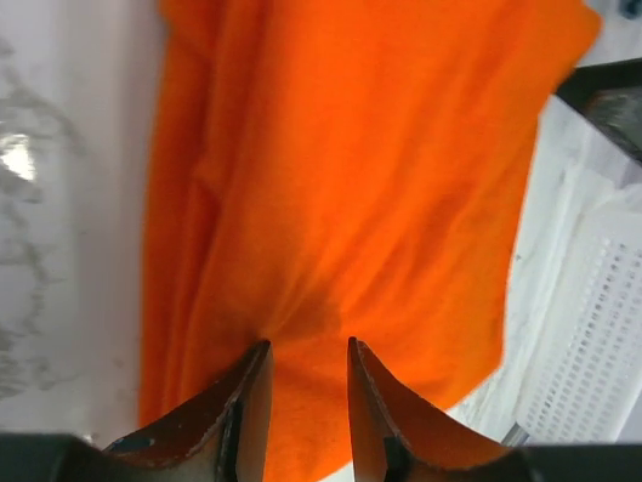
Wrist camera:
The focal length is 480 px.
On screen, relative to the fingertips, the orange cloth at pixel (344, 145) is higher.
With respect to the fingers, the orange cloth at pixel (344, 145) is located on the right.
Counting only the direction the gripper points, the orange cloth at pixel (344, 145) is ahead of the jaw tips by 4 cm.
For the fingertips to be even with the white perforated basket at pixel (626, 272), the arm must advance 21 cm.
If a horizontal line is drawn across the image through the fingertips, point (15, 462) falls below it.
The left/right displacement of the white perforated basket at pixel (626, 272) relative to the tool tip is 29 cm right.
